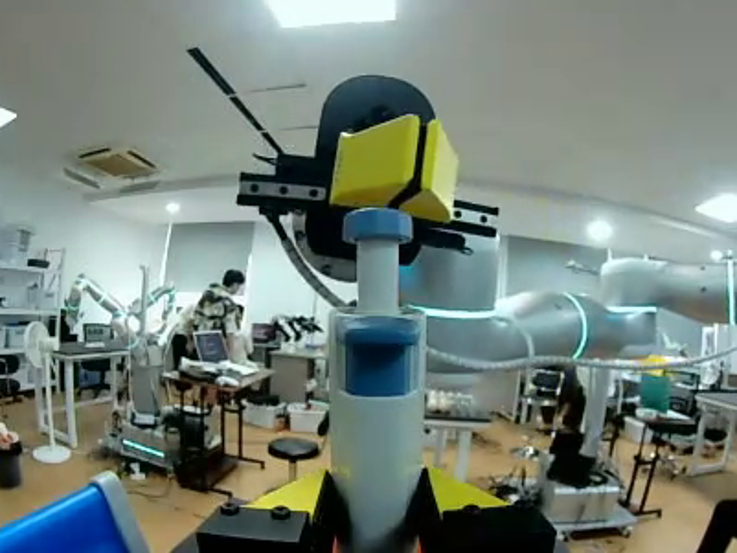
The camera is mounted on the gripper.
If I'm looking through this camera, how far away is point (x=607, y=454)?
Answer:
96.2in
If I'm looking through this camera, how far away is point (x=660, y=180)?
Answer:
110.2in
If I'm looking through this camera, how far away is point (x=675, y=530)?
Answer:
58.4in
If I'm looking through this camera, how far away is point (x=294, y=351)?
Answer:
162.5in
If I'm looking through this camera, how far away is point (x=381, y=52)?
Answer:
77.2in
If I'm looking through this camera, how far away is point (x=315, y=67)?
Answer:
83.6in
